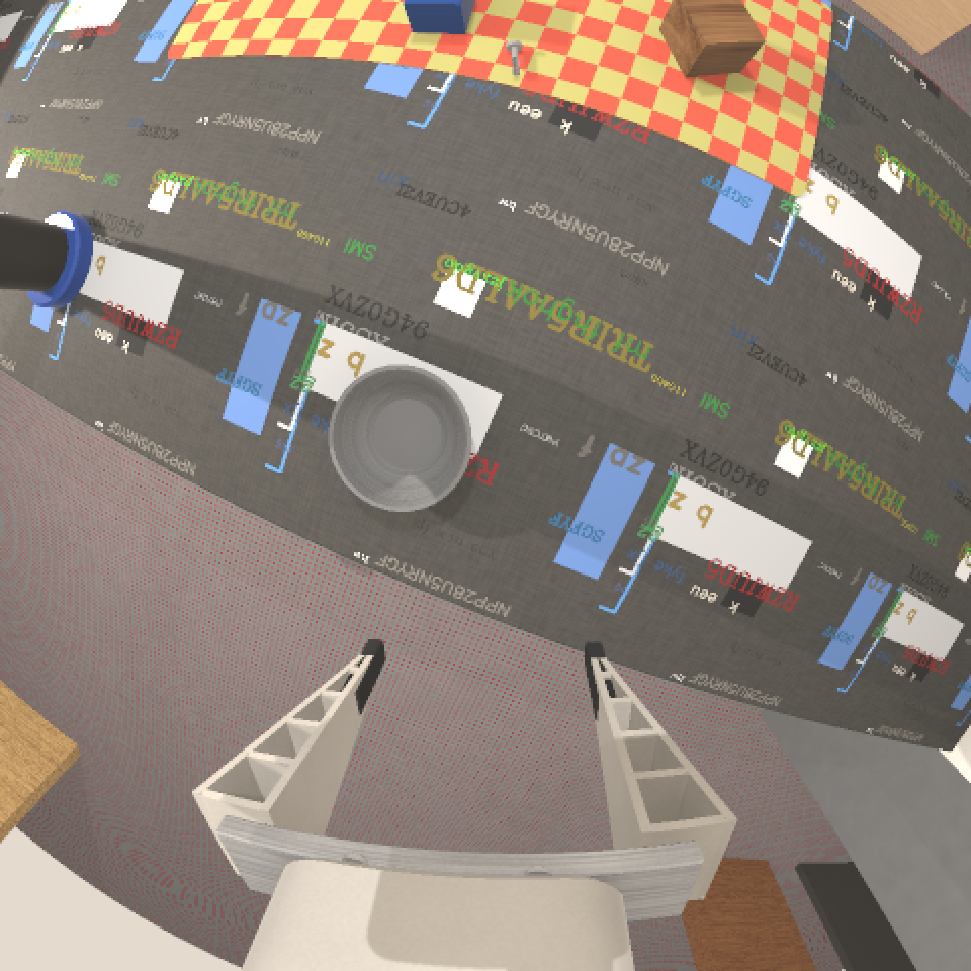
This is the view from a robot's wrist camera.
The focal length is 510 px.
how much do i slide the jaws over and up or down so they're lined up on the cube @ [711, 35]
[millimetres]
right 142, then up 342
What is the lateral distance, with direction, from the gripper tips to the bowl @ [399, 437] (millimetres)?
left 71
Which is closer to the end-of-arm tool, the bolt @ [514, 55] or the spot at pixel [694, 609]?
spot at pixel [694, 609]
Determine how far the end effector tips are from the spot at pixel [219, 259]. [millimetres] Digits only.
346
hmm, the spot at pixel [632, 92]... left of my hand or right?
right
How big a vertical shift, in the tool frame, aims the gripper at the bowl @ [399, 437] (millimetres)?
up 51
